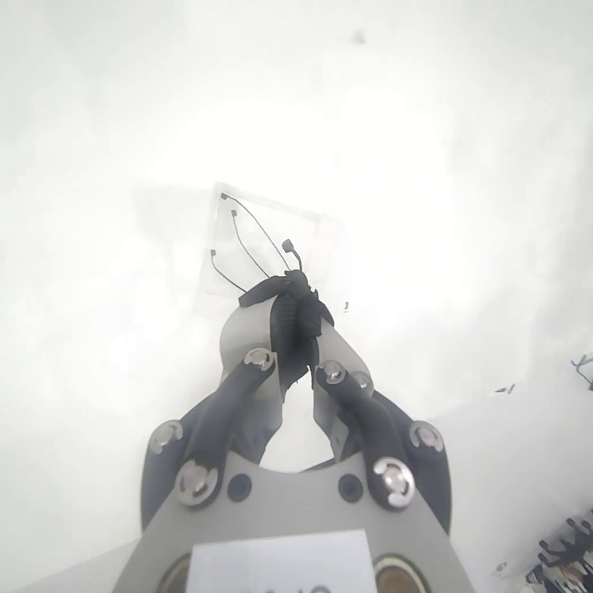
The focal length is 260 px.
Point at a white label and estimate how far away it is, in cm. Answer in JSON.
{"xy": [317, 573], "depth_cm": 4.7}
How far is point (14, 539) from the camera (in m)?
0.263
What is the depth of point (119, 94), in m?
0.170
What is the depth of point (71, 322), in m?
0.208
